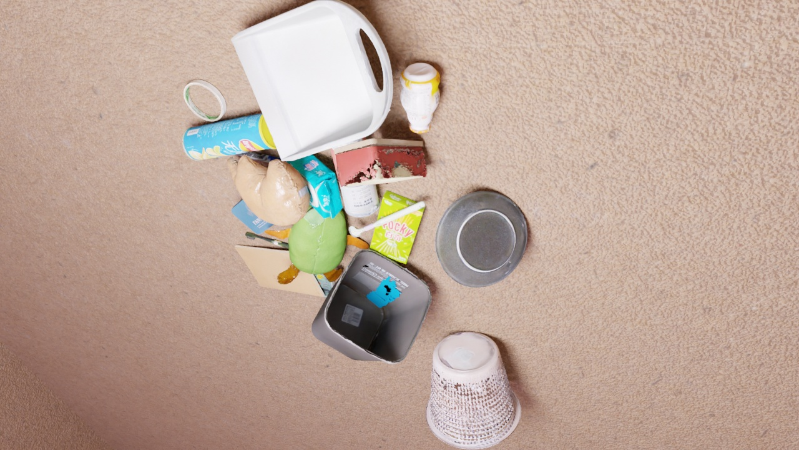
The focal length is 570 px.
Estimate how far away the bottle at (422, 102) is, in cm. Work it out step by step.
Opposite edges: (419, 62), (419, 134)
Real size parallel to the image plane ≈ 11.5 cm
Size in the image = 134 - 62 = 72 px
Distance from the camera = focal length × real size / size in the image = 570 × 11.5 / 72 = 91.0 cm
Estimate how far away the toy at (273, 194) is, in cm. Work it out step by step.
Opposite edges: (236, 189), (308, 189)
Real size parallel to the image plane ≈ 13.7 cm
Size in the image = 308 - 236 = 72 px
Distance from the camera = focal length × real size / size in the image = 570 × 13.7 / 72 = 108.5 cm
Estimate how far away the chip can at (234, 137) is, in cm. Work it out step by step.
Opposite edges: (183, 143), (269, 131)
Real size parallel to the image plane ≈ 16.9 cm
Size in the image = √((269 - 183)² + (143 - 131)²) = 87 px
Distance from the camera = focal length × real size / size in the image = 570 × 16.9 / 87 = 110.7 cm
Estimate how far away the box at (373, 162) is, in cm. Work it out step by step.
Opposite edges: (334, 165), (426, 157)
Real size parallel to the image plane ≈ 15.5 cm
Size in the image = √((426 - 334)² + (165 - 157)²) = 92 px
Distance from the camera = focal length × real size / size in the image = 570 × 15.5 / 92 = 96.0 cm
